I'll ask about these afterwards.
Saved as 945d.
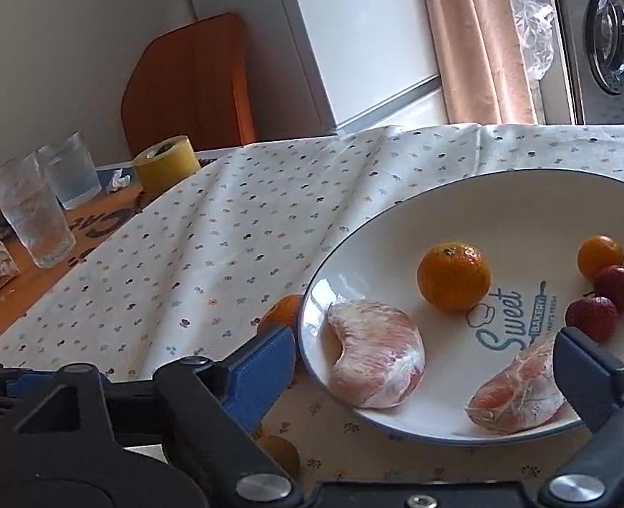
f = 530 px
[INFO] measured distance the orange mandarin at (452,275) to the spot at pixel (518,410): 3.9 inches.
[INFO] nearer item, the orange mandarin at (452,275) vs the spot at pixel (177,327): The orange mandarin at (452,275).
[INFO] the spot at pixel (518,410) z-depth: 7.5 inches.
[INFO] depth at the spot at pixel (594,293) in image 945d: 9.4 inches.
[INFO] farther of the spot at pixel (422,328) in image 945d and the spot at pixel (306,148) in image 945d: The spot at pixel (306,148) in image 945d.
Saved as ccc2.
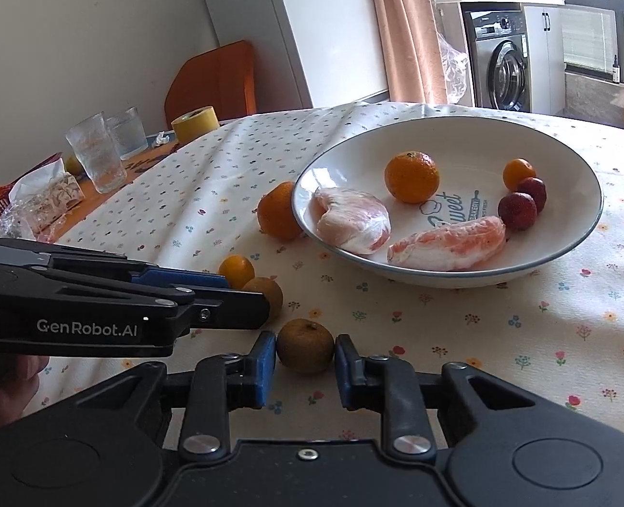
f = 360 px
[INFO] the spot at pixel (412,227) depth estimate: 9.1 inches.
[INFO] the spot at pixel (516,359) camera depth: 5.5 inches.
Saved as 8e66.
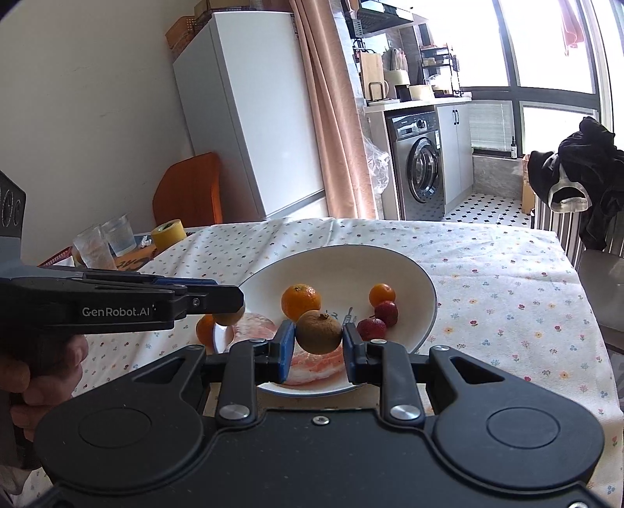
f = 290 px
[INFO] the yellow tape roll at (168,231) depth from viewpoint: 22.8 inches.
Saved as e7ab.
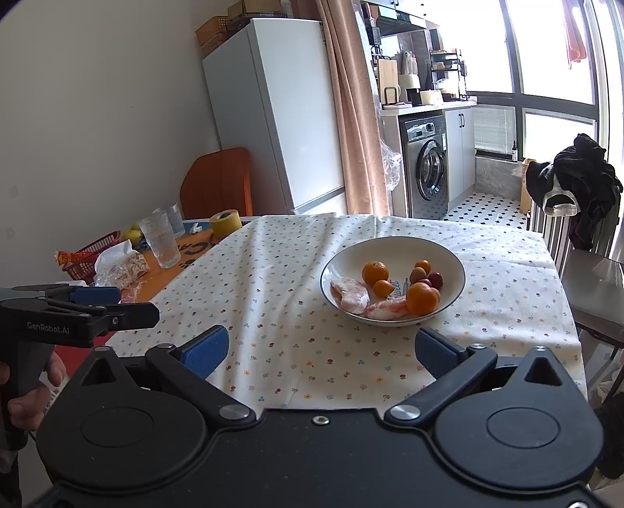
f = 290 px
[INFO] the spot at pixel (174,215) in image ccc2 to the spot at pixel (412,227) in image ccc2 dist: 9.5 inches.
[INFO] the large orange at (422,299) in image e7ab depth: 12.8 inches.
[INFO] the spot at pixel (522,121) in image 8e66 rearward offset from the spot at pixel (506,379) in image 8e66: 71.2 inches.
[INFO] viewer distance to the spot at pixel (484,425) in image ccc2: 2.3 inches.
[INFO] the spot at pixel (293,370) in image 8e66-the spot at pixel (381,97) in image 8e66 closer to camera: The spot at pixel (293,370) in image 8e66.
